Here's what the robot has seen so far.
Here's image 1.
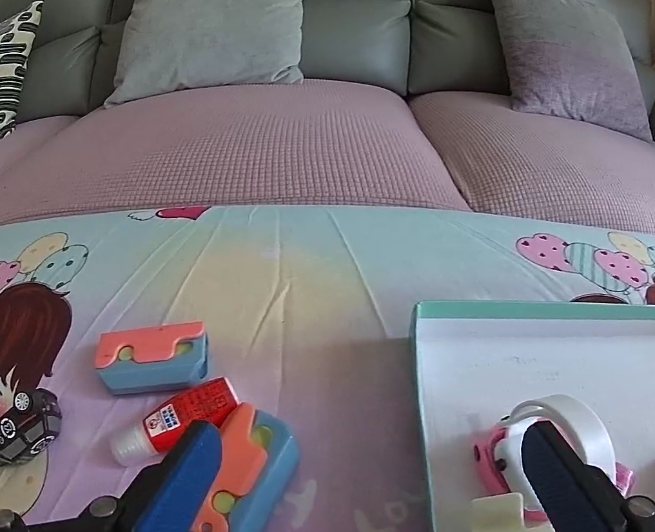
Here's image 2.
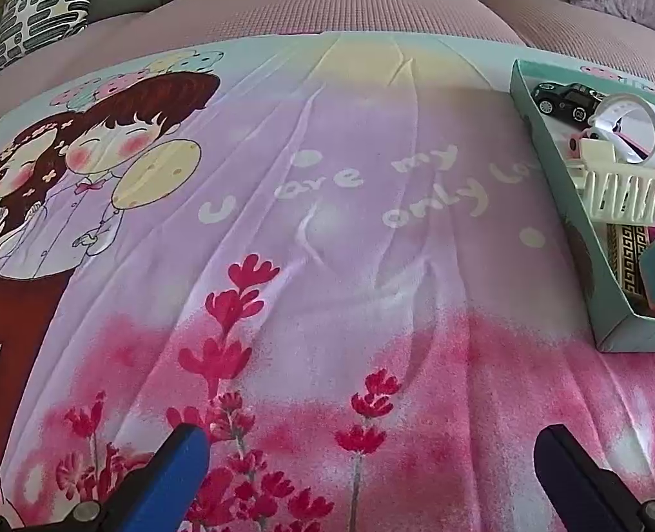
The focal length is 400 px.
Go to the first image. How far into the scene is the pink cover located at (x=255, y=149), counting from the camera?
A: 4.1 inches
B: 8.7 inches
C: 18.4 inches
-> C
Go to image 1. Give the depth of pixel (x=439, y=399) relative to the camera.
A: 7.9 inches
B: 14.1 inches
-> A
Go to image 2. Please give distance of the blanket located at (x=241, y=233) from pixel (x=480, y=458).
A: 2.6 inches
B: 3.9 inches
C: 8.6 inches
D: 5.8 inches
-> D
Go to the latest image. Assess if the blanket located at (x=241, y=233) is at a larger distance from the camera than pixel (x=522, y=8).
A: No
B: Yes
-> A
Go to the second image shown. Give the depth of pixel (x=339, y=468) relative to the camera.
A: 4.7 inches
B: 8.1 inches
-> A
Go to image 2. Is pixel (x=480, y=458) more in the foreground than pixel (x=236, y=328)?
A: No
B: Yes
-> B
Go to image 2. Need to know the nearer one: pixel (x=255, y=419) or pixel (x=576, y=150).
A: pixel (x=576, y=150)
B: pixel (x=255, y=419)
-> B
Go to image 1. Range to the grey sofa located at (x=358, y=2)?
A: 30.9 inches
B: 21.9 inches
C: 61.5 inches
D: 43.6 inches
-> A
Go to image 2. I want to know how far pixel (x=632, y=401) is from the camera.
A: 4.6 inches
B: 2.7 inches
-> A
